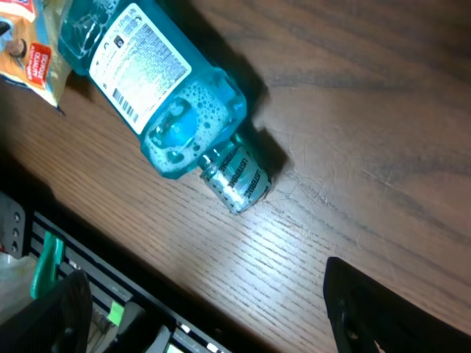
Input: Assuming the lens faces north, is the bottle at column 176, row 97 east or west of the packet at column 10, row 27?
Output: east
Input: A horizontal line sweeps down the photo from the top edge. Which of the packet at column 10, row 27 or the bottle at column 176, row 97 does it touch first?
Output: the packet
Input: Which edge should a side-to-side scan start from, left or right, if the bottle at column 176, row 97 is meant to come after the packet at column 10, row 27?
Output: left
